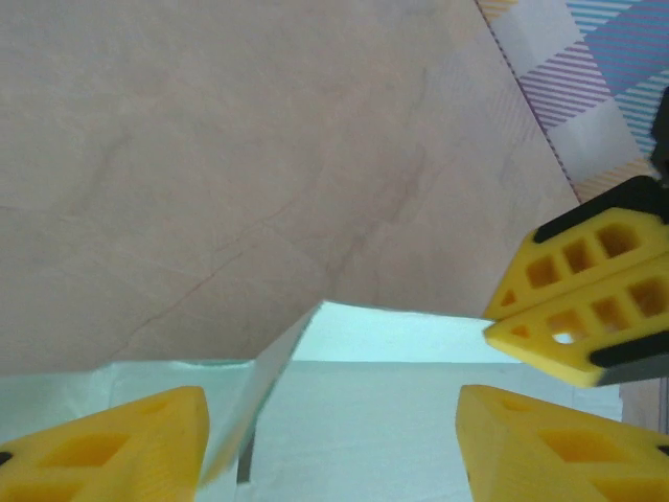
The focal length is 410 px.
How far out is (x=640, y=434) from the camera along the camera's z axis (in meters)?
0.067

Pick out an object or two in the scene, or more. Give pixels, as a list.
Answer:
- paper box [418, 418]

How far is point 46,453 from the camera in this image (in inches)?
2.49

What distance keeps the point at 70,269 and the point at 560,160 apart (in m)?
0.648

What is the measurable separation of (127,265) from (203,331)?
0.118ft

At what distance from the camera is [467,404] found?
8.7 centimetres

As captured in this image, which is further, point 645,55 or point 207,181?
point 645,55

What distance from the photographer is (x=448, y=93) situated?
0.375m

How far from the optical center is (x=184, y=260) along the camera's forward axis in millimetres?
158

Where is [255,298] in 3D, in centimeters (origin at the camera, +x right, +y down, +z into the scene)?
(-3.1, 1.9, 17.3)

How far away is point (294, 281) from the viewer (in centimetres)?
18.9

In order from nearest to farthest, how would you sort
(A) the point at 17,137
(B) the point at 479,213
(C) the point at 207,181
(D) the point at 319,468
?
(A) the point at 17,137
(D) the point at 319,468
(C) the point at 207,181
(B) the point at 479,213

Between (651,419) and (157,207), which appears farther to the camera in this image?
(651,419)

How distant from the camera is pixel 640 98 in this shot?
0.518 m

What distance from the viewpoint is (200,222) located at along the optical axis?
0.550 feet

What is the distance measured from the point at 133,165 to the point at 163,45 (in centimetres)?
6.6

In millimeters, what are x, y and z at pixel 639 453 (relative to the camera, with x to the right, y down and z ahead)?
(47, 30, 61)

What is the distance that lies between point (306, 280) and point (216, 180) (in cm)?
6.1
